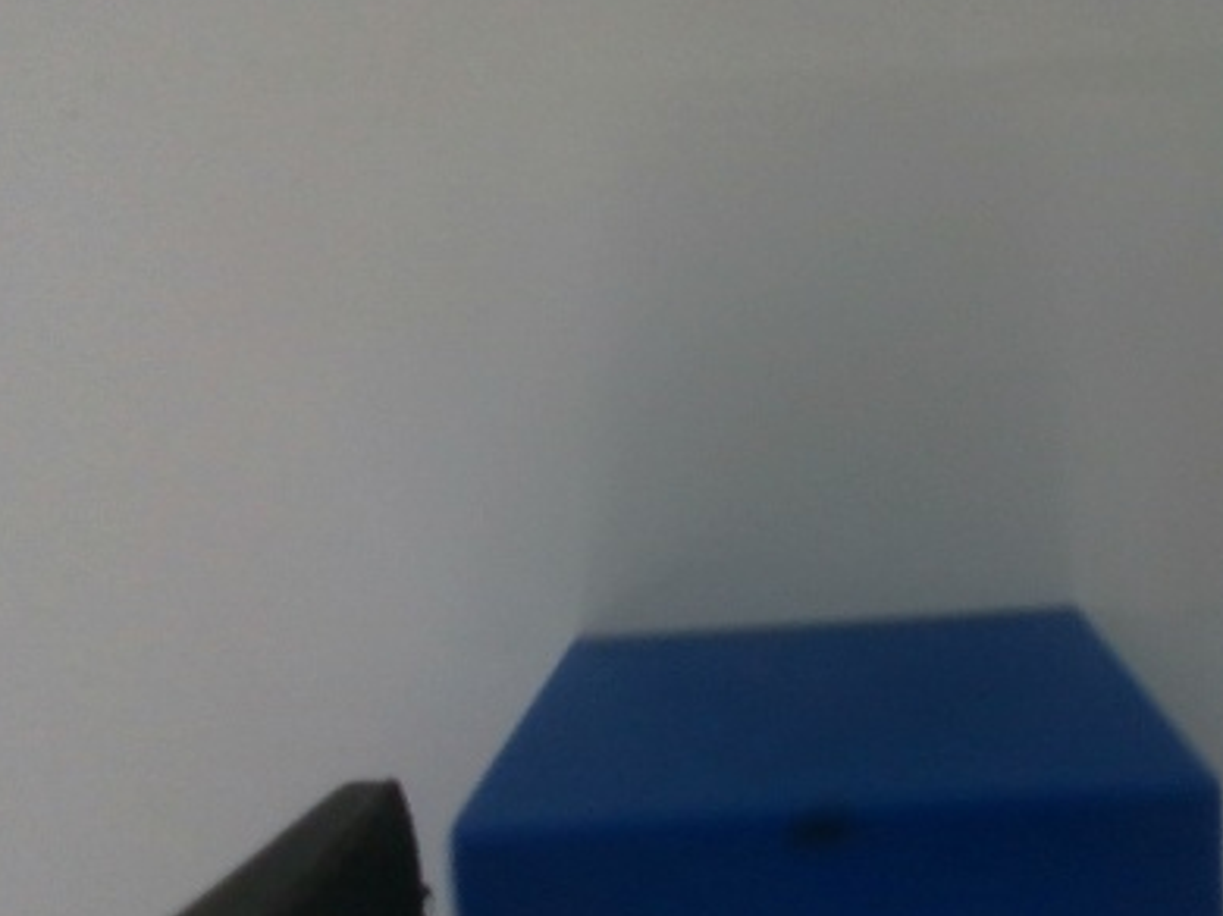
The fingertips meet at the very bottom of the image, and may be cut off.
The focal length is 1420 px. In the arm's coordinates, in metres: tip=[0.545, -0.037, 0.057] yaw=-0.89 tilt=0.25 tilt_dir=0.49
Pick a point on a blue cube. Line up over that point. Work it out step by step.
Blue cube: pixel (835, 861)
Where the gripper would land: (864, 884)
Gap right in the image ~ -0.002 m
Gap up in the image ~ 0.007 m
Image right, in the arm's axes = (cos(yaw), sin(yaw)) = (cos(-0.89), sin(-0.89)) = (0.629, -0.777)
Image up, in the arm's axes = (-sin(yaw), cos(yaw)) = (0.777, 0.629)
Move = gap right * image right + gap up * image up = -0.002 * (0.629, -0.777) + 0.007 * (0.777, 0.629) = (0.004, 0.006) m
Goal = tip + move = (0.545, -0.037) + (0.004, 0.006) = (0.549, -0.031) m
Length of the move = sqrt(0.004**2 + 0.006**2) = 0.007 m
Lined up before the move (within 0.02 m)? 0.007 < 0.02, so yes
